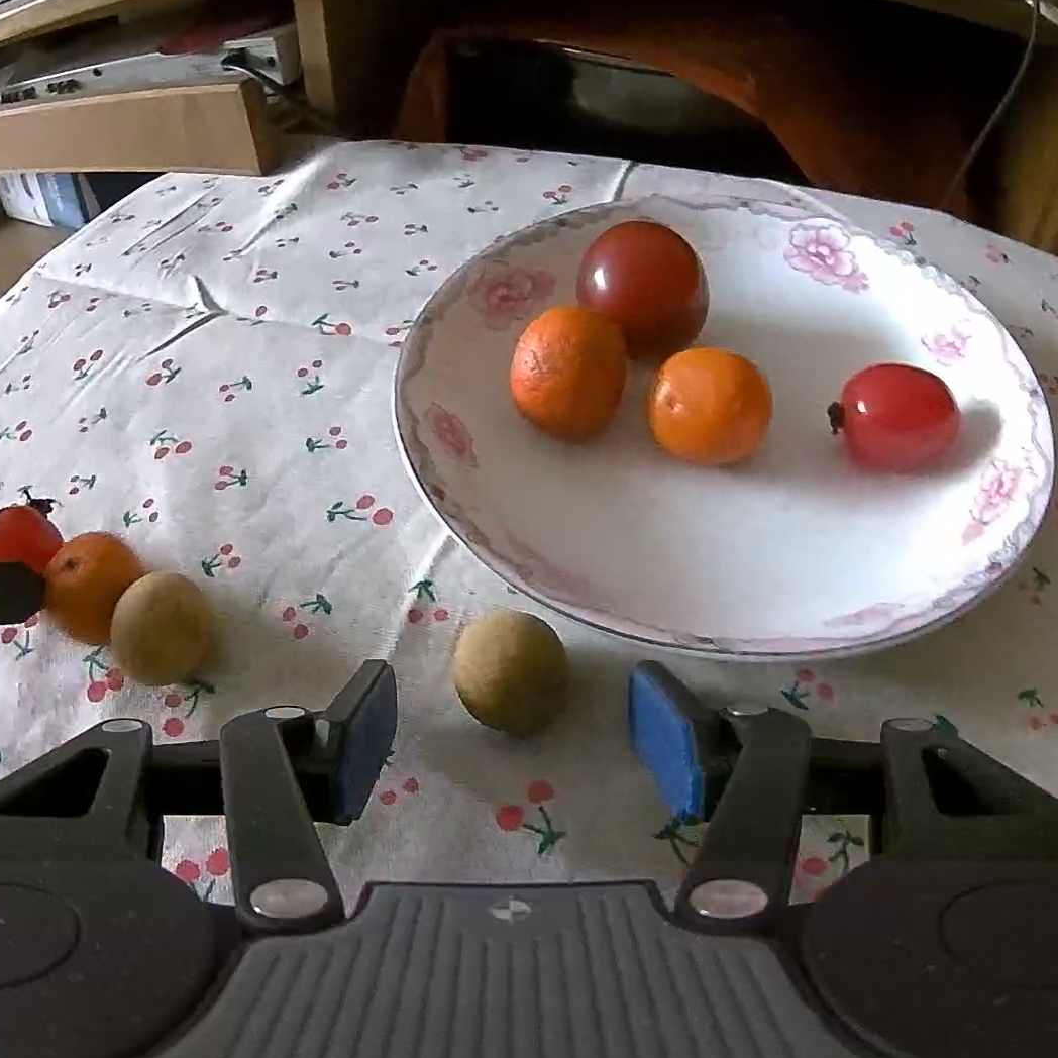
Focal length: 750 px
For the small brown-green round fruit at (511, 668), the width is 2.5 cm.
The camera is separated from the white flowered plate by 18.3 cm.
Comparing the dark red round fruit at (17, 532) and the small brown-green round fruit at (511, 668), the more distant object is the dark red round fruit.
